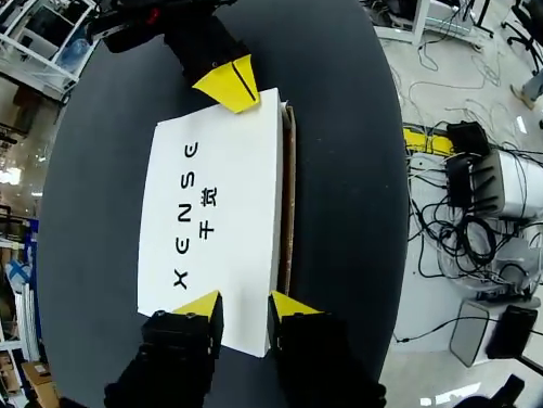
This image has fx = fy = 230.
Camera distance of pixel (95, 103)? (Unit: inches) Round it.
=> About 13 in from the camera.
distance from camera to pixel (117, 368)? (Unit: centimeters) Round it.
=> The camera is 22 cm from pixel (117, 368).
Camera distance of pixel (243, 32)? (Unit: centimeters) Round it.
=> Its depth is about 26 cm.
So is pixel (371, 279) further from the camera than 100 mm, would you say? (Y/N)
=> Y.
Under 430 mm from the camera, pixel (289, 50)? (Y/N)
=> Y.
